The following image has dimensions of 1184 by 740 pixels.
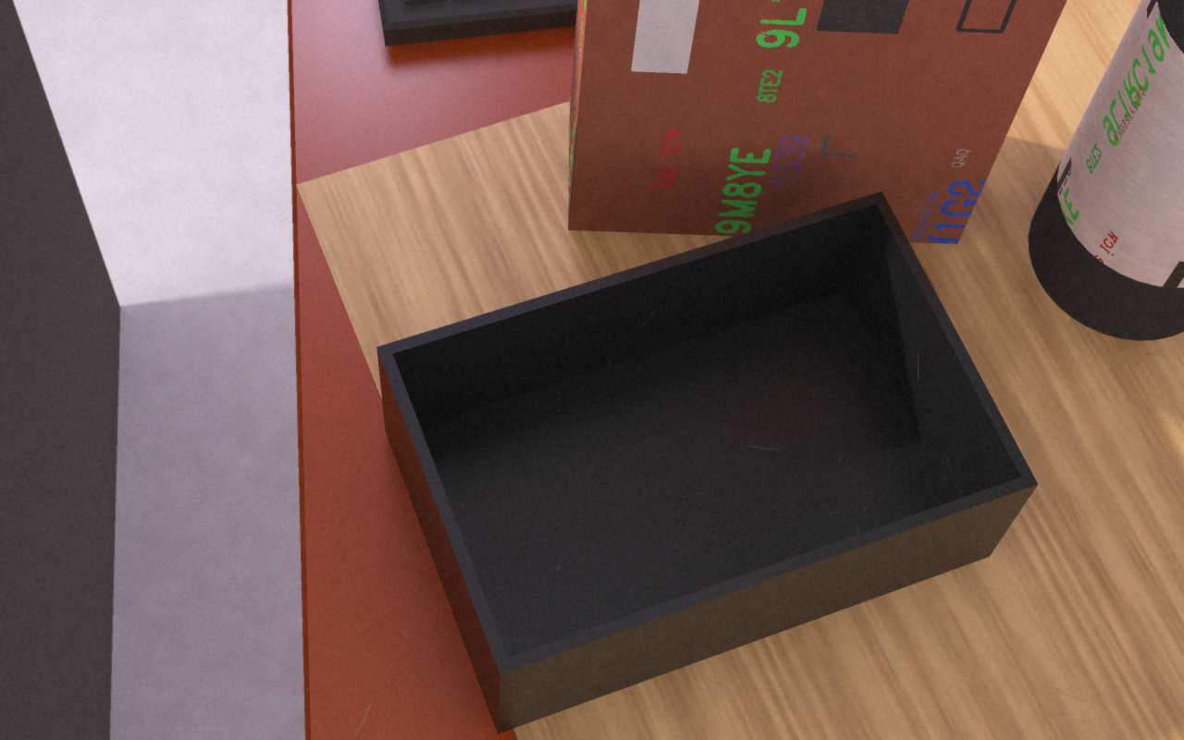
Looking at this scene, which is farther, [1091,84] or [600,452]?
[1091,84]

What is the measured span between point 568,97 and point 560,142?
0.022 meters

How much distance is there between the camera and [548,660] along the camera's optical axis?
55.8cm

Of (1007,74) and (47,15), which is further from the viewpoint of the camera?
(47,15)

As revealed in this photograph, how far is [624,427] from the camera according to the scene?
65.9 cm

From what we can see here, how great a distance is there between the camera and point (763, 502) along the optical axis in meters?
0.648

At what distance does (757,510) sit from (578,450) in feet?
0.218

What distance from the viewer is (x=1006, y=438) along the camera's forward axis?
23.53 inches

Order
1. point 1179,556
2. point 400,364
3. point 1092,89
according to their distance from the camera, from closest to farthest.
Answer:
point 400,364 < point 1179,556 < point 1092,89

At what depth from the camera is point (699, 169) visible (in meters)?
0.661

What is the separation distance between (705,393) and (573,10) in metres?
0.172

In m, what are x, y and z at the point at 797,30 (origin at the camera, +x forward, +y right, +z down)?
(0.589, 0.066, -0.108)

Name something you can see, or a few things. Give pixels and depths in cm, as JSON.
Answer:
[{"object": "bin", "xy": [696, 455], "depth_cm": 65.5}]

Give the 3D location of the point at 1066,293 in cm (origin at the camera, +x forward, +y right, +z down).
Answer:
(68.6, 17.7, -2.8)

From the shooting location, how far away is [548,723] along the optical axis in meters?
0.611

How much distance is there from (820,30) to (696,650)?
0.678 ft

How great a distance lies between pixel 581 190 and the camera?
2.208ft

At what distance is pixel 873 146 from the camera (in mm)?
647
